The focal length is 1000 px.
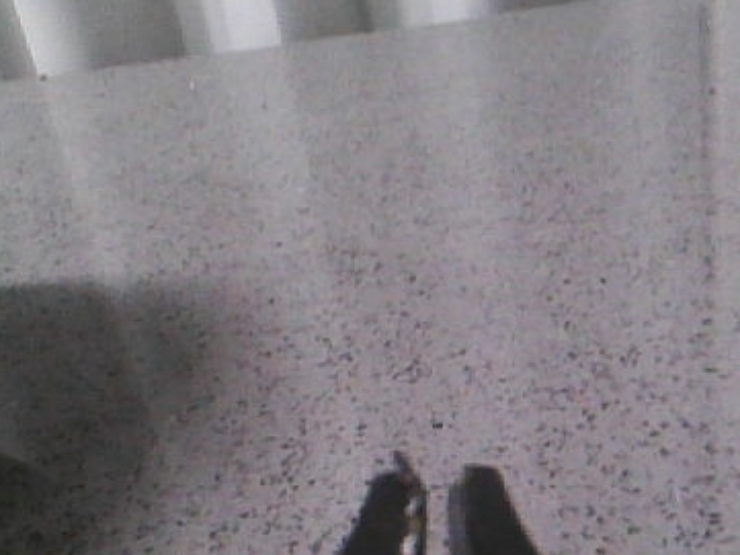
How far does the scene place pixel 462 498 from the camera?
0.105m

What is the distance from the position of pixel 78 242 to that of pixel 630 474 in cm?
25.7

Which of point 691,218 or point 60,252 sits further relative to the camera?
point 60,252

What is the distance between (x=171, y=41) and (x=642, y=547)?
56.5 cm

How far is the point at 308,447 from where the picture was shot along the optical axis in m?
0.264

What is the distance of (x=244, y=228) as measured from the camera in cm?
39.6

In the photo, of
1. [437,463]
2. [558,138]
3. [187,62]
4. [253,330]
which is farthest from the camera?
[187,62]

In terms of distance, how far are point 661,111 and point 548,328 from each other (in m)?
0.186

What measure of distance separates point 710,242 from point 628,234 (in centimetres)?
2.8

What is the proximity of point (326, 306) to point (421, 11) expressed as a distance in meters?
0.384

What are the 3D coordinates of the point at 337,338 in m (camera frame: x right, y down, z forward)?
(-0.010, 0.019, 0.310)

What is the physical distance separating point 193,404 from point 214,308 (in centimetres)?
5.7

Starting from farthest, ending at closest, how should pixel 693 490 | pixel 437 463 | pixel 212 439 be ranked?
pixel 212 439 > pixel 437 463 > pixel 693 490

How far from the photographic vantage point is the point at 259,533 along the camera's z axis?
237mm

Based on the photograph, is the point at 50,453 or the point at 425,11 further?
the point at 425,11

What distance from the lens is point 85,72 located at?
655mm

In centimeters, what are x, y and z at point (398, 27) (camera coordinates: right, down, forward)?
(2.0, -16.9, 67.8)

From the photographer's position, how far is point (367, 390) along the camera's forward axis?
0.926 ft

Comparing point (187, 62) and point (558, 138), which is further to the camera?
point (187, 62)

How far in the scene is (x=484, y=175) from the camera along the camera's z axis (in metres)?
0.407

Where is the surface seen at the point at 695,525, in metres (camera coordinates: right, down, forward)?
(0.070, 0.054, 0.215)

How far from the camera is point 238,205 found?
1.374 ft

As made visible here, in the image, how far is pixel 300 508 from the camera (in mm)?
242
